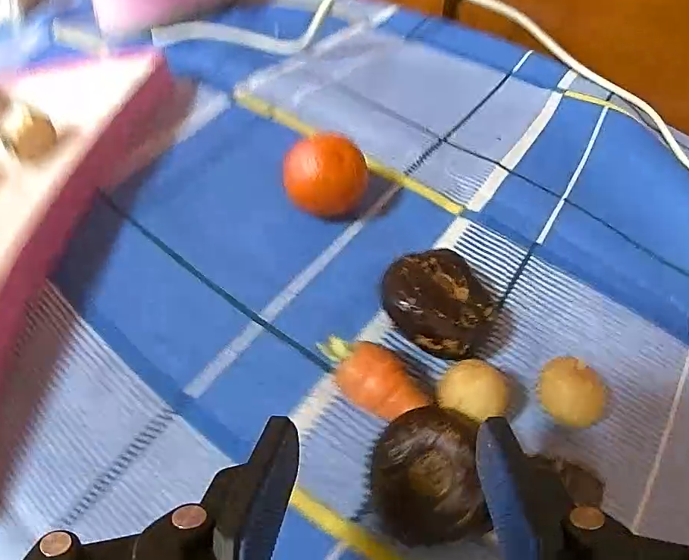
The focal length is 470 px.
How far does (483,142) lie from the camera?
264mm

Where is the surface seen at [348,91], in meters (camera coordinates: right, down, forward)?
(0.001, -0.124, 0.290)

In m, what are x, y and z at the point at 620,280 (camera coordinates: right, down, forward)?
(0.136, -0.001, 0.203)

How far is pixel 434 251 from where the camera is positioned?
0.18 metres

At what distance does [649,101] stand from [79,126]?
0.44m

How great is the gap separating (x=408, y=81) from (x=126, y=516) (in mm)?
300

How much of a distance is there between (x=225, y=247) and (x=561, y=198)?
0.18 meters

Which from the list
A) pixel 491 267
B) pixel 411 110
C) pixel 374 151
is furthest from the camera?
pixel 411 110

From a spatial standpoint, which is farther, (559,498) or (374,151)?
(374,151)

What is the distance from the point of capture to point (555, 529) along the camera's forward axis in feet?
0.22

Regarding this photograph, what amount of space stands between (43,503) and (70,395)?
0.05 m

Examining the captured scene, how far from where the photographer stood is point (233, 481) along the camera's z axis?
87 millimetres

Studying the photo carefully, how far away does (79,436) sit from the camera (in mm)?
153

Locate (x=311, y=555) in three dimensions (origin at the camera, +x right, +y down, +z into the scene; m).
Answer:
(-0.012, 0.089, 0.133)

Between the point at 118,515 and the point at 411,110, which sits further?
the point at 411,110

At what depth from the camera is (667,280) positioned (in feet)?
0.67

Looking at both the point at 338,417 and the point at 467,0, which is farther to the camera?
the point at 467,0

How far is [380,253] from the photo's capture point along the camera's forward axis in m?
0.21

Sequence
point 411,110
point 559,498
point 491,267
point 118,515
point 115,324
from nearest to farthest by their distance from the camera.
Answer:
point 559,498, point 118,515, point 115,324, point 491,267, point 411,110

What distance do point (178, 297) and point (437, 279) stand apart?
0.11 m

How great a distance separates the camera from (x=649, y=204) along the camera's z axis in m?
0.23

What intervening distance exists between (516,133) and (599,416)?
0.621 feet

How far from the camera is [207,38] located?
344mm
